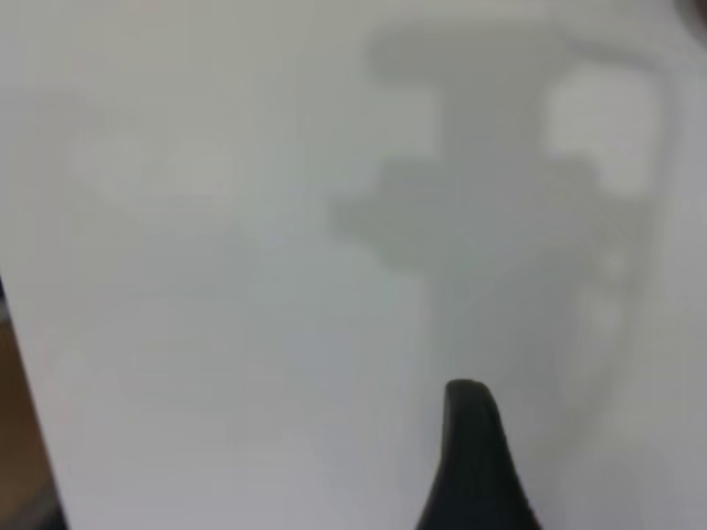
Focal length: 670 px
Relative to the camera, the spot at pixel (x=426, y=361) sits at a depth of 0.395 metres.
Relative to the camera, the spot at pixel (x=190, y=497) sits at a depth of 0.451 metres.
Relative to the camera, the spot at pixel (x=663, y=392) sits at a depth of 0.370 metres.
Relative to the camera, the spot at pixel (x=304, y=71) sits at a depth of 0.371 metres.
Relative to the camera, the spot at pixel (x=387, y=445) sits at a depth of 0.412 metres.
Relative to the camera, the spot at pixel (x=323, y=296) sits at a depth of 0.399 metres.
